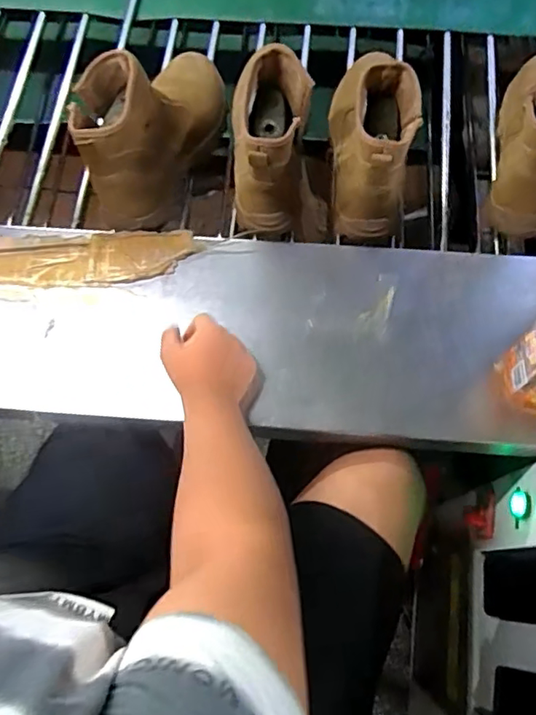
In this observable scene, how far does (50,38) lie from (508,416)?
59.38 inches

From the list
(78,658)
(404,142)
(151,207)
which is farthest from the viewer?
(151,207)

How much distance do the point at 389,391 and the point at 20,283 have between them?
0.47 meters

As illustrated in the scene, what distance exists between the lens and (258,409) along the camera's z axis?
0.64 metres

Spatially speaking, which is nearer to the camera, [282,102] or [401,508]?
[401,508]

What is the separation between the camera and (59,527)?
607mm

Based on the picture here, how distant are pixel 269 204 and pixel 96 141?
0.691 ft

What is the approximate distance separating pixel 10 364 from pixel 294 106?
0.46 meters

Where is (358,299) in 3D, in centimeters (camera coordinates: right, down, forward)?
(11.1, -7.0, 68.3)

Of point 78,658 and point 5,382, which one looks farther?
point 5,382

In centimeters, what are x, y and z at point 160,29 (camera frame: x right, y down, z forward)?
(-27.1, -83.2, 146.5)

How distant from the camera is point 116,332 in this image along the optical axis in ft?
2.28

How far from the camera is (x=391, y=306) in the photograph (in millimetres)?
677

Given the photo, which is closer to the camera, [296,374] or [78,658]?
[78,658]

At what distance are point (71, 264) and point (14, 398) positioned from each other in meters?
0.18

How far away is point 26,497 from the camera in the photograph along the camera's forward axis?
657 mm

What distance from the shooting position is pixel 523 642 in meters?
0.77

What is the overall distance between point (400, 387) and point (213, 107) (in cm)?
47.5

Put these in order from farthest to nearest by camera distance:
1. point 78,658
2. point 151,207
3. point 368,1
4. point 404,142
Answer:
point 368,1
point 151,207
point 404,142
point 78,658

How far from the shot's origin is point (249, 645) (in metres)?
0.28

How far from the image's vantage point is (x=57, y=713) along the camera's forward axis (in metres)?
0.21

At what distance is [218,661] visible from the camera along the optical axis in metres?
0.26

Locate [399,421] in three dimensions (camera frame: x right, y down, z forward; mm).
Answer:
(147, 71, 620)
